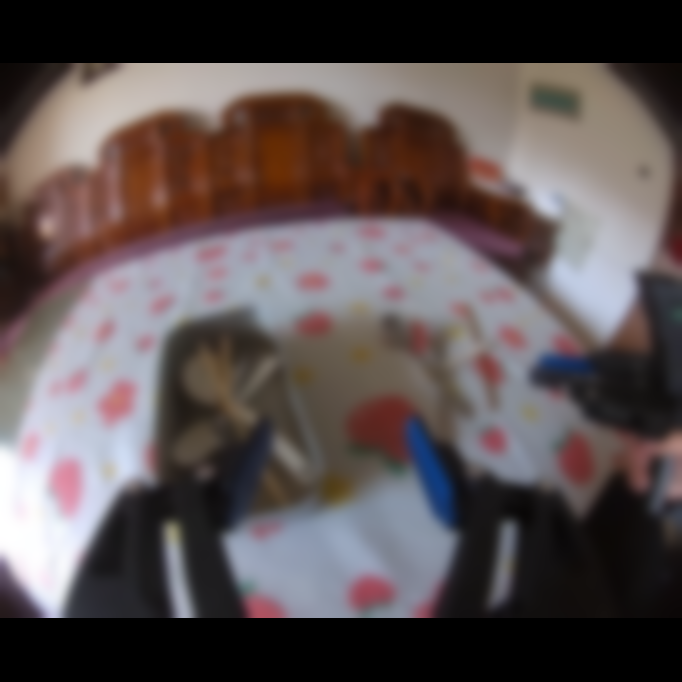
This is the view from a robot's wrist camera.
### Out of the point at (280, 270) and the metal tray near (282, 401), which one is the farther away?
the point at (280, 270)

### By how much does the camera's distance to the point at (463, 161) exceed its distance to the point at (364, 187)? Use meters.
0.265 m

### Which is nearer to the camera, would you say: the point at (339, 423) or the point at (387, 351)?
the point at (339, 423)

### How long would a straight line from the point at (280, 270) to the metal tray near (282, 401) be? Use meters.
0.272 m

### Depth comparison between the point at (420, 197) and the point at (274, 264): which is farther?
the point at (420, 197)

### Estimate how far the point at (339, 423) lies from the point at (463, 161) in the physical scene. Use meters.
1.766 m

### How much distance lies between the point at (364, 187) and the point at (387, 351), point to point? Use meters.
0.917 m

